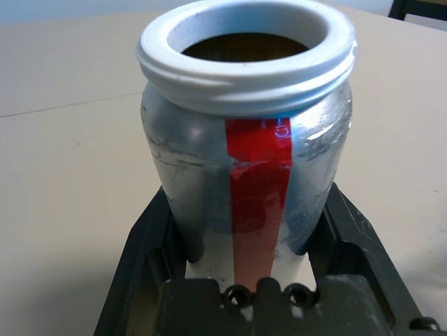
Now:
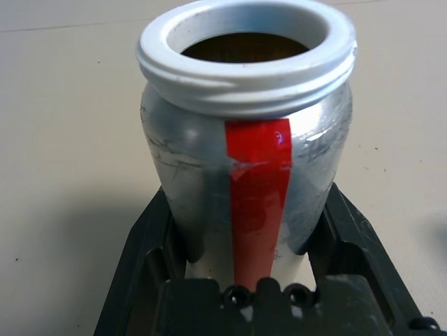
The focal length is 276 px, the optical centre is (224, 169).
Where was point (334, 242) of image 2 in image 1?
on the gripper
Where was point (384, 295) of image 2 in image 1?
on the gripper
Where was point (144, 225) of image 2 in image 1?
on the gripper
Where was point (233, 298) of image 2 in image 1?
on the gripper
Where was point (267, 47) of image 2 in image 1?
on the gripper
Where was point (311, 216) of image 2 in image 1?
on the gripper
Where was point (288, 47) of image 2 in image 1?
on the gripper
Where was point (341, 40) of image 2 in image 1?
on the gripper
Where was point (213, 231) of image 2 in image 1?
on the gripper
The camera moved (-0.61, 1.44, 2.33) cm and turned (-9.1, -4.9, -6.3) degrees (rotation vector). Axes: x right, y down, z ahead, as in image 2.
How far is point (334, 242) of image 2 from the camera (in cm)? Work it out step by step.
Same point in image 1: it moves with the camera, so can't triangulate
Estimated depth ~ 7.6 cm
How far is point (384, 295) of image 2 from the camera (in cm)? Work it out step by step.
Same point in image 1: it moves with the camera, so can't triangulate
Estimated depth ~ 6.2 cm
